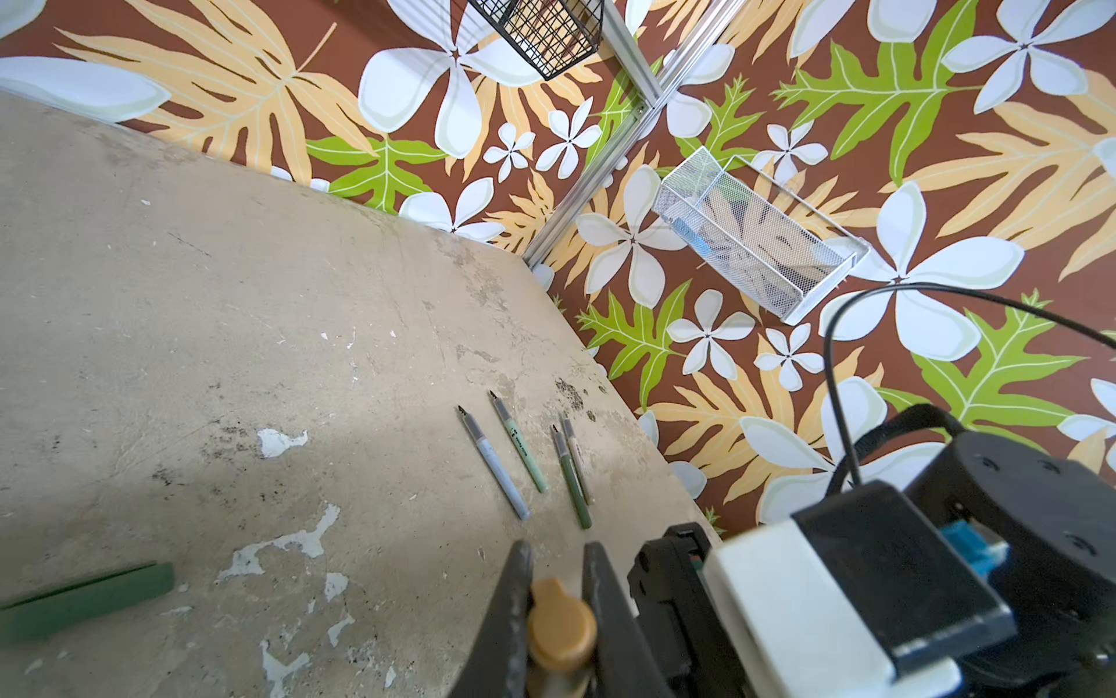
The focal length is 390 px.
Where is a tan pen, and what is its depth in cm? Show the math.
Position in the image: (567, 425)
Endpoints: (566, 416), (592, 503)
Size in pixels = sqrt((592 - 566)^2 + (503 - 416)^2) = 91 px
True size ≈ 11.2 cm
Depth = focal length * true size / size in pixels = 390 * 11.2 / 91 = 48.0 cm
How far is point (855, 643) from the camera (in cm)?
7.4
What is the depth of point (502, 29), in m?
0.402
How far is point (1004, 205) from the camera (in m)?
0.494
